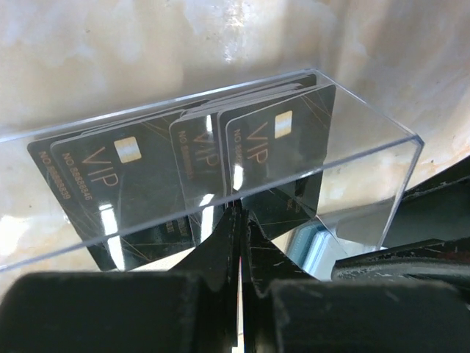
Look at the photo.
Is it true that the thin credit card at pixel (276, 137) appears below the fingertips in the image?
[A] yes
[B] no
[B]
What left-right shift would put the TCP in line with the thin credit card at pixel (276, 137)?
Right by 0.7 in.
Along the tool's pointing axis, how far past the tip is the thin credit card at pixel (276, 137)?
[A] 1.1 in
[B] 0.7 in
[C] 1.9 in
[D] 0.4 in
[A]
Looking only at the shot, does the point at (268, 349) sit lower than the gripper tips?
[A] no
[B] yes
[B]
